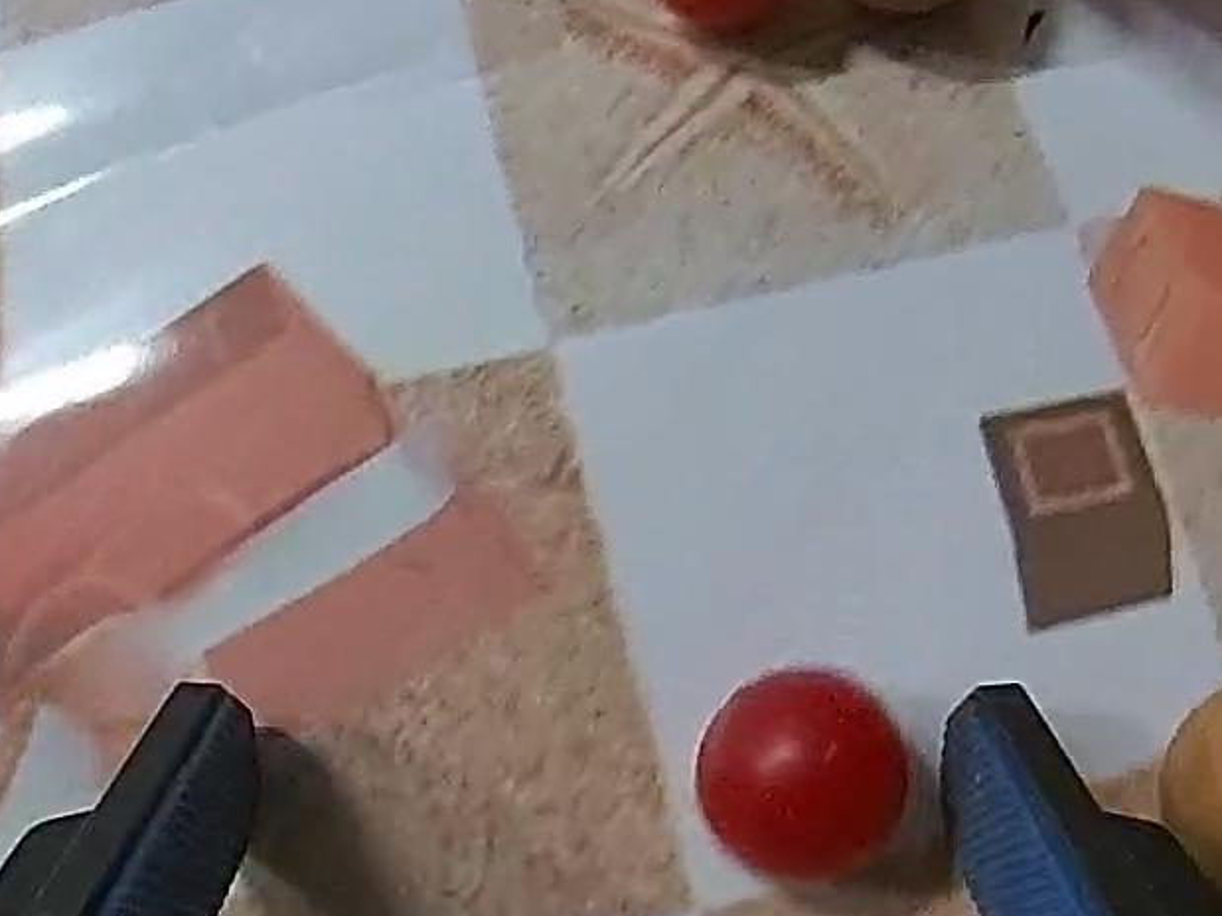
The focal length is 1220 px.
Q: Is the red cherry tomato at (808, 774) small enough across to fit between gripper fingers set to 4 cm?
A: yes
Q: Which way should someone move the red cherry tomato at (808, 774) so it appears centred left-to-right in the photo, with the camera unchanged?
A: left
